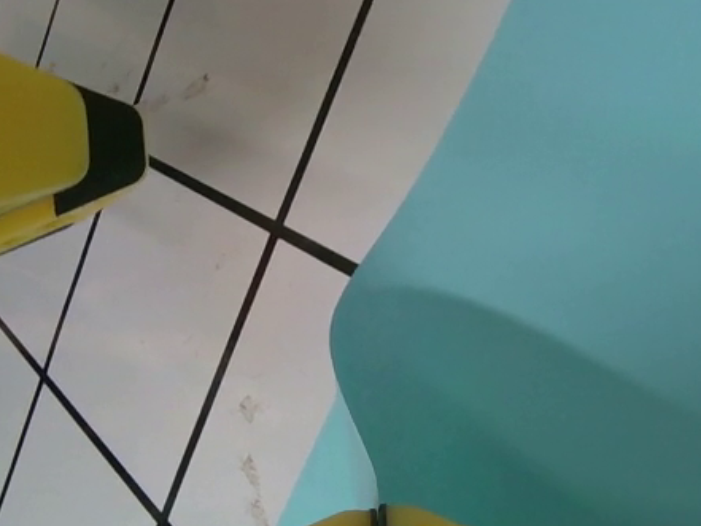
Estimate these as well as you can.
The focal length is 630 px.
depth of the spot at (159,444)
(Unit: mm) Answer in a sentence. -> Along the camera's viewing axis, the spot at (159,444) is 202 mm out.
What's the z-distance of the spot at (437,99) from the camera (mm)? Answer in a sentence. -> Along the camera's viewing axis, the spot at (437,99) is 157 mm out.
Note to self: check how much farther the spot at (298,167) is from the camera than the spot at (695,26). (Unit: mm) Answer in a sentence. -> Taking the spot at (695,26) as the reference, the spot at (298,167) is farther away by 63 mm.
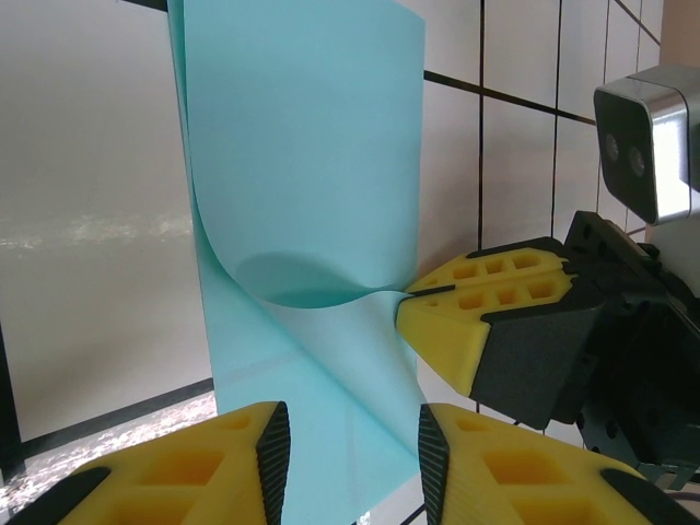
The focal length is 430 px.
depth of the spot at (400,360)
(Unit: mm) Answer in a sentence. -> Along the camera's viewing axis, the spot at (400,360) is 182 mm out.
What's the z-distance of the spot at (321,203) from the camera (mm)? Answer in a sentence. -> Along the camera's viewing axis, the spot at (321,203) is 146 mm out.
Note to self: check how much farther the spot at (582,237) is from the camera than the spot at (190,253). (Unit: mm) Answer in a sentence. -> Taking the spot at (190,253) as the reference, the spot at (582,237) is farther away by 74 mm.
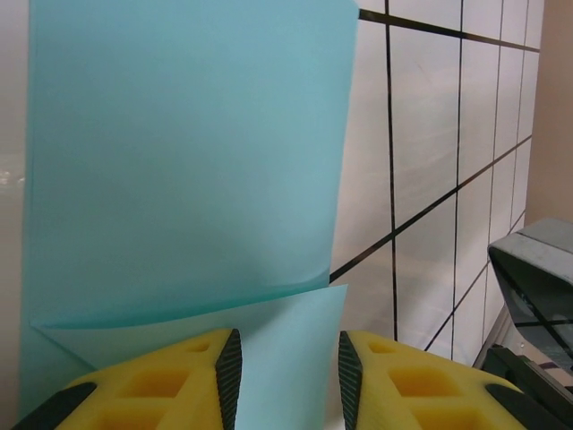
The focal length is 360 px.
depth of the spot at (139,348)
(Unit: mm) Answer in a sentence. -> Along the camera's viewing axis, the spot at (139,348) is 86 mm out.
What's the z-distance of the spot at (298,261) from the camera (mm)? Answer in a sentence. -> Along the camera's viewing axis, the spot at (298,261) is 128 mm out.
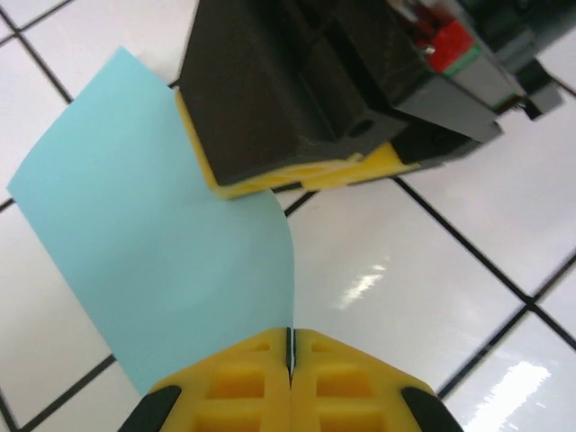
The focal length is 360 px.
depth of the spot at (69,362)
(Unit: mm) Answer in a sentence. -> Along the camera's viewing axis, the spot at (69,362) is 156 mm out.
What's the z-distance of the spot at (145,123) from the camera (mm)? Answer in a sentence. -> Along the camera's viewing axis, the spot at (145,123) is 191 mm out.
